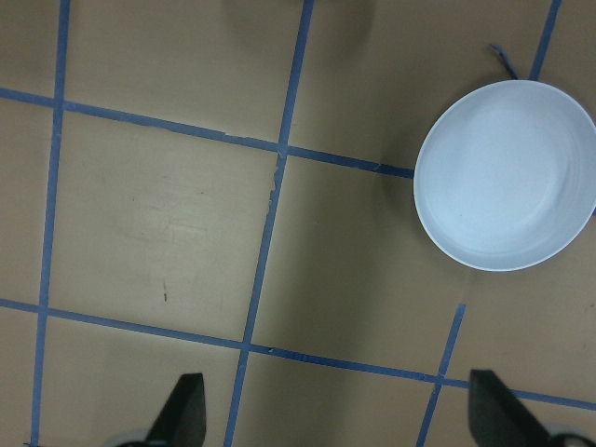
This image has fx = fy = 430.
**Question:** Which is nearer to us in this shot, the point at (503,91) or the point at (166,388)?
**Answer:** the point at (503,91)

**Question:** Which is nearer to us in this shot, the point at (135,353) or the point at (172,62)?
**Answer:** the point at (172,62)

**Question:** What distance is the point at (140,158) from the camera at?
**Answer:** 46.6 cm

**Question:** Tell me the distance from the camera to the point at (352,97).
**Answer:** 45.3 cm

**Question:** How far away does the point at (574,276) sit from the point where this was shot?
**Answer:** 50.3 cm

